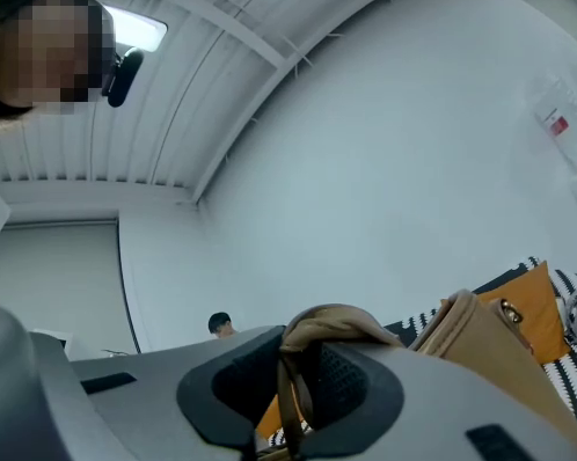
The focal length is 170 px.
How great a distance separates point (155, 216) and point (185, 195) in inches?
21.01

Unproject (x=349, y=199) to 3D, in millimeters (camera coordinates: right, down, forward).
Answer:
(406, -208, 1134)

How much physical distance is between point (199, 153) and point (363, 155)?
1843 millimetres

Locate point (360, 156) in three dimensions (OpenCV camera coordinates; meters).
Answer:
(0.478, -0.494, 1.077)

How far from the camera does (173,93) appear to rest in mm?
1205

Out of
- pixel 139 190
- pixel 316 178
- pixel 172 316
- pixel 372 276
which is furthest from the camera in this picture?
pixel 139 190

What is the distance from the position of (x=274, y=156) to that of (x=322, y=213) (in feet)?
2.409

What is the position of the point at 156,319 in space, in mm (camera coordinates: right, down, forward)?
(-1309, 861, 1394)

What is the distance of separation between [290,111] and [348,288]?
1565mm

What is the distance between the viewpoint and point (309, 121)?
4.309 feet

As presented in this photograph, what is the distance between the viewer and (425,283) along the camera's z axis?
823 mm

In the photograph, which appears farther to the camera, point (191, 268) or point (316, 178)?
point (191, 268)

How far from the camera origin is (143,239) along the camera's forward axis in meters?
1.638

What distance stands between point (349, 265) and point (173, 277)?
1.784 meters

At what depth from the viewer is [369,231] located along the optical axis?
105.0 centimetres

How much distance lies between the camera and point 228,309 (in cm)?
193.8

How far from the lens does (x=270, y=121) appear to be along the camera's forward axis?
1.590 metres

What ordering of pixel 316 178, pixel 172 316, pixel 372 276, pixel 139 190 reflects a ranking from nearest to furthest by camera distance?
pixel 372 276 → pixel 316 178 → pixel 172 316 → pixel 139 190

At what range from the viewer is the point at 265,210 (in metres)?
1.602

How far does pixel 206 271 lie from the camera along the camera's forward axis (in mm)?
1994

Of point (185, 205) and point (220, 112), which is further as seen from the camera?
point (185, 205)

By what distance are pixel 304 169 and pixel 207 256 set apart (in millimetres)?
1577
